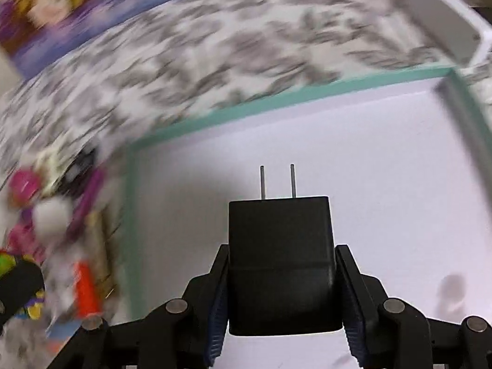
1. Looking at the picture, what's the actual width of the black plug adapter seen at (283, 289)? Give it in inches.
1.5 inches
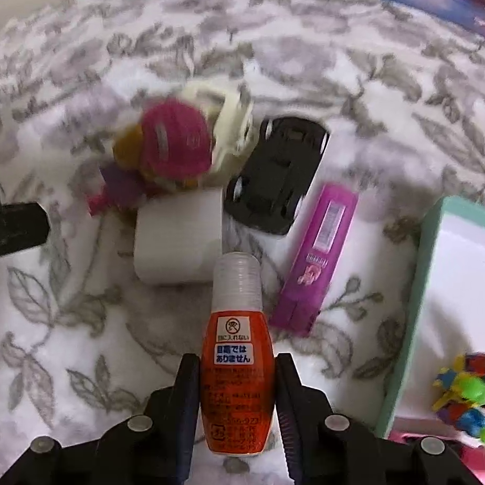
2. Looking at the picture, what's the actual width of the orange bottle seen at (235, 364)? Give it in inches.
1.0 inches
